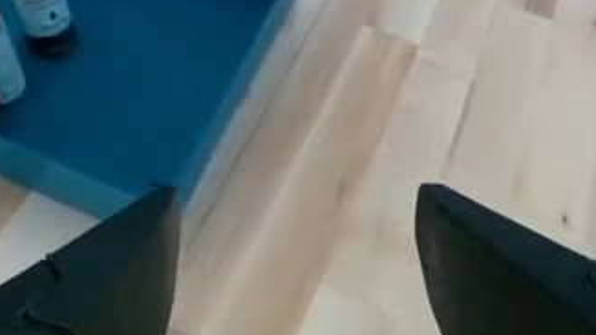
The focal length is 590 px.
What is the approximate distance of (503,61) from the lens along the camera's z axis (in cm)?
44.6

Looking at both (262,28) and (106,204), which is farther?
(262,28)

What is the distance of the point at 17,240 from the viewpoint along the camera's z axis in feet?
1.076

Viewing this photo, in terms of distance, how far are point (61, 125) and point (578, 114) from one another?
0.353 m

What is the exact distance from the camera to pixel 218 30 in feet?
1.405

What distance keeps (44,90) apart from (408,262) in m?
0.256

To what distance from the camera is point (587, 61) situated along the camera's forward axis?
0.456 metres

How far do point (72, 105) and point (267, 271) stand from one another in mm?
168

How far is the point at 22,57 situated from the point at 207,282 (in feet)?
0.675

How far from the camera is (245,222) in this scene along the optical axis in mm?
353

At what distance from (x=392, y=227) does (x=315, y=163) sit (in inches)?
2.40

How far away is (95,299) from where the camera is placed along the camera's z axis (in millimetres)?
66

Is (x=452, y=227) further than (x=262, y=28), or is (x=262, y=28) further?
(x=262, y=28)

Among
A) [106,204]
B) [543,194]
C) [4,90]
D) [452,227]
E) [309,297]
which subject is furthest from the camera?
[543,194]

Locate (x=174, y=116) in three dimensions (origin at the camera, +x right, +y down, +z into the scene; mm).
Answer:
(-82, -34, 384)

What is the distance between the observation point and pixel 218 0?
0.443 metres

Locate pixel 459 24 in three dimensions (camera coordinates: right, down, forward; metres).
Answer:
(0.124, -0.111, 0.461)

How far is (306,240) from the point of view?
1.156 feet

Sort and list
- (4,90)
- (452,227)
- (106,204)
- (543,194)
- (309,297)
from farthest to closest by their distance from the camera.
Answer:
(543,194) → (4,90) → (309,297) → (106,204) → (452,227)

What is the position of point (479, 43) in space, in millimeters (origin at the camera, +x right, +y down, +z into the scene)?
(137, -95, 454)

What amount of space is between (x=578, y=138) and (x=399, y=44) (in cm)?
13.7

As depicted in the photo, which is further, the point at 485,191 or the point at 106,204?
the point at 485,191

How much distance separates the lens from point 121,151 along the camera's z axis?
1.198ft
